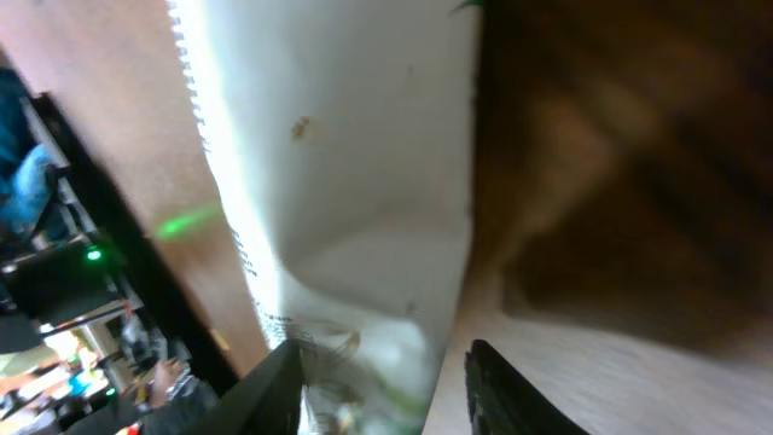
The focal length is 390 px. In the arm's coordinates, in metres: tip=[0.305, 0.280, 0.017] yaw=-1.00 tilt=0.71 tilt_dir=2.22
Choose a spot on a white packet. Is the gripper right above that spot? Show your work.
White packet: at (364, 297)
Going straight down, the gripper lands at: (382, 360)
Error right in the picture ≈ -0.003 m
Error up in the picture ≈ 0.019 m
Picture right, in the arm's axes = (cos(yaw), sin(yaw)) = (cos(-1.00), sin(-1.00)) = (0.540, -0.841)
Picture up, in the arm's axes = (-sin(yaw), cos(yaw)) = (0.841, 0.540)
Move = error right * picture right + error up * picture up = -0.003 * (0.540, -0.841) + 0.019 * (0.841, 0.540) = (0.014, 0.013) m
New position = tip + move = (0.305, 0.280) + (0.014, 0.013) = (0.319, 0.293) m
Distance to move = sqrt(0.014^2 + 0.013^2) = 0.019 m
Lined up (within 0.02 m)? 0.019 < 0.02, so yes
